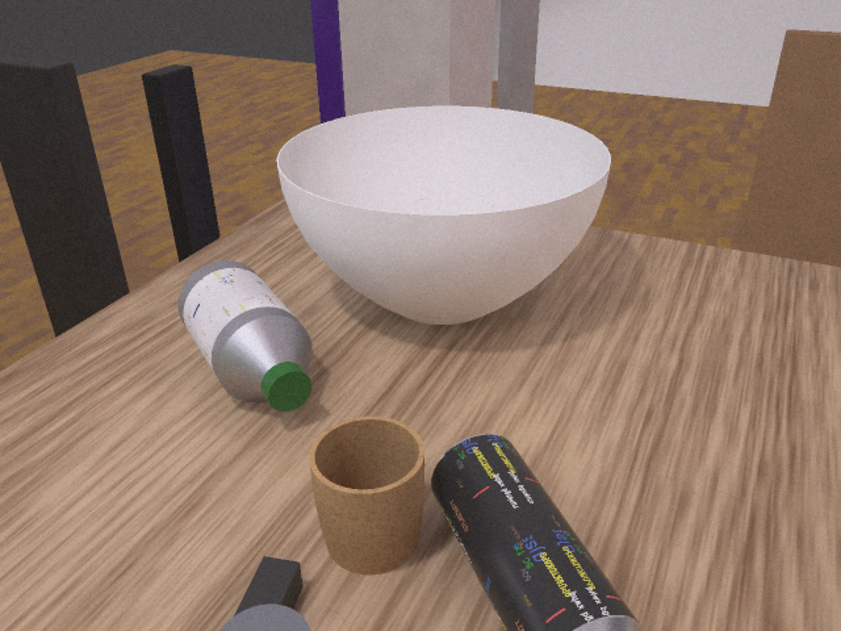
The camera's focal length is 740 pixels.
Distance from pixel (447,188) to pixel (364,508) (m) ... 0.411
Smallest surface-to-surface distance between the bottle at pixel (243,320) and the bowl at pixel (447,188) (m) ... 0.044
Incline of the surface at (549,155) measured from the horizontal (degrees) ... 77
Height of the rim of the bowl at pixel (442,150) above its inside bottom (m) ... 0.128
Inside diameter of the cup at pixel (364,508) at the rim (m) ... 0.054
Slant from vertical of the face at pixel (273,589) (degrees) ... 90
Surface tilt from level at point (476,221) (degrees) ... 87
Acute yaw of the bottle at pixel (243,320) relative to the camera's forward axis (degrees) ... 30
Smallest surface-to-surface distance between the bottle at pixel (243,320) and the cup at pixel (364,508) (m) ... 0.078
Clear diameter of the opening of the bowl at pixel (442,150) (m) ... 0.255
